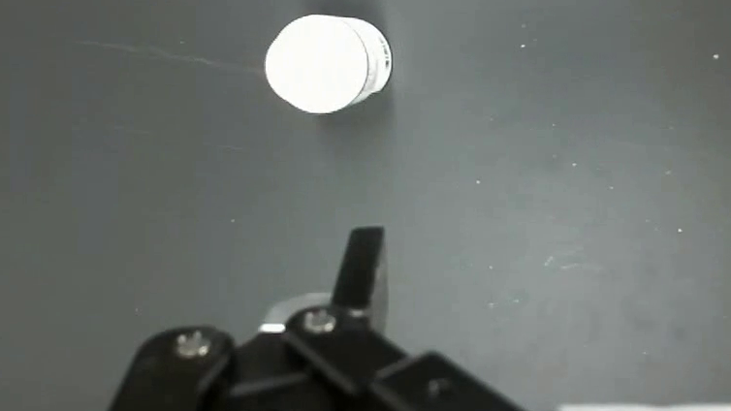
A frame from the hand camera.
[request] Depth of the point at [380, 83] from the viewer?
[reply] Approx. 47.2 cm.
[request] Range to the bottle located at [319, 63]?
[reply] Approx. 41.1 cm.
[request] Is the gap between the camera and the point at [176, 243] smaller than 40 cm? Return a boolean.
[reply] False
[request] Identify whichever of the point at [233, 210] and the point at [720, 341] lies farther from the camera.
[reply] The point at [233, 210].
[request] does the point at [234, 96] sit further than 100 cm away from the lens
Return a boolean.
[reply] False
